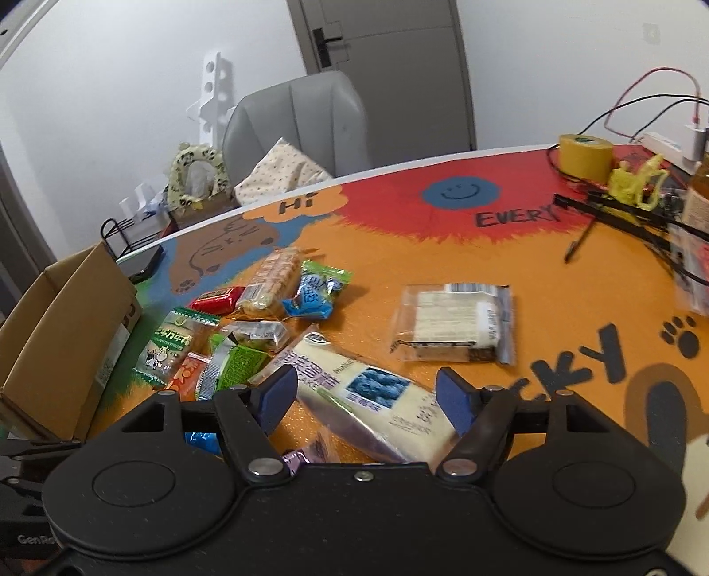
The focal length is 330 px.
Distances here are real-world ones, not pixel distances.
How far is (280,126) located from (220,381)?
3.038ft

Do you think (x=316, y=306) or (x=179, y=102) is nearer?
(x=316, y=306)

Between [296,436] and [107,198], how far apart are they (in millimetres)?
2409

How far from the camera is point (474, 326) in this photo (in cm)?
18.7

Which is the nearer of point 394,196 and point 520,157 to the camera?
point 394,196

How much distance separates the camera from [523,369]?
7.09 inches

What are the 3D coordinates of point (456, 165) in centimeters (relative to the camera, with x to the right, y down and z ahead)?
(13.0, -18.0, 43.1)

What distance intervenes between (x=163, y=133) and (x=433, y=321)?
2.032m

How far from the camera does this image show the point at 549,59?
0.752 m

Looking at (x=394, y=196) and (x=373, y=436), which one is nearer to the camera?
(x=373, y=436)

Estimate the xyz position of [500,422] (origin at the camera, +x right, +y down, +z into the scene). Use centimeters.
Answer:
(3.5, 3.3, 7.5)

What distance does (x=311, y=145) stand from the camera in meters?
0.935

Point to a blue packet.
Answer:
(201, 440)

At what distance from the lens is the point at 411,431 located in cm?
14.2

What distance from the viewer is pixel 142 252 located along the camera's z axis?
44.6cm

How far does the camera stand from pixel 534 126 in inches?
40.52

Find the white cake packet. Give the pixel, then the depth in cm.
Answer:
(360, 389), 16.6 cm

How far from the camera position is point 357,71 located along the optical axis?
4.819 feet

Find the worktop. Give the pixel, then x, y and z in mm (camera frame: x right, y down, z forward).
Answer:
(509, 247), at (127, -39, 269)

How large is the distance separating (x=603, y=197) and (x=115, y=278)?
20.29 inches
